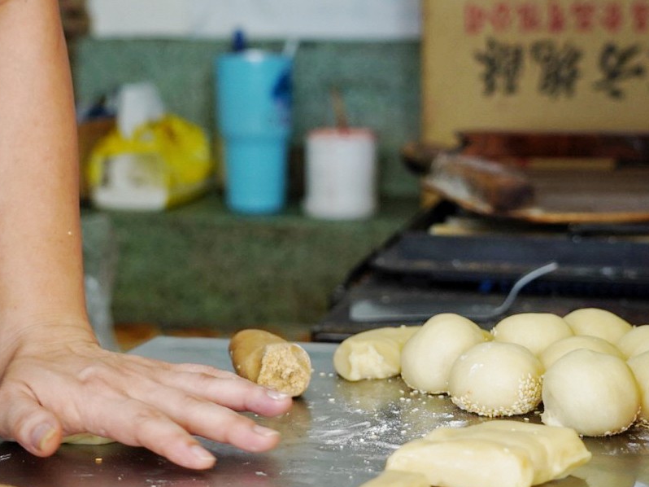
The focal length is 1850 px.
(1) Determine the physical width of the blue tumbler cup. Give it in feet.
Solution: 0.3 feet
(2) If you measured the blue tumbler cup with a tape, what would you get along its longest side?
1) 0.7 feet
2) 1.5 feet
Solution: 1
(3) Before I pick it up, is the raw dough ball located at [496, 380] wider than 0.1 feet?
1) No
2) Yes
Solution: 2
